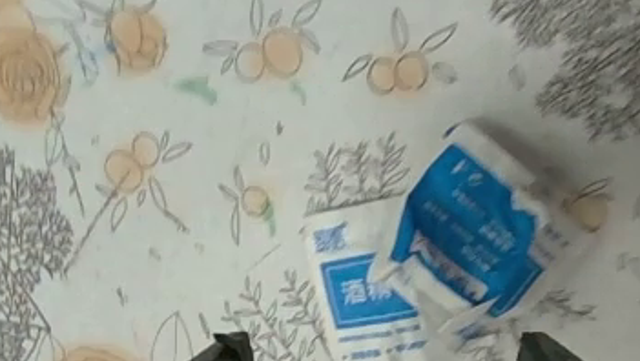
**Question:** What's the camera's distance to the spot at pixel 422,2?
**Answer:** 0.214 m.

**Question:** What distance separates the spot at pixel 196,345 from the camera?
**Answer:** 0.245 m.

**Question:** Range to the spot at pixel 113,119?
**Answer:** 0.243 m.

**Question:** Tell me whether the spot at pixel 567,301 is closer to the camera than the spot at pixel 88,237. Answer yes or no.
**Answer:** Yes.

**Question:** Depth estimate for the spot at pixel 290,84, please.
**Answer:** 0.227 m.

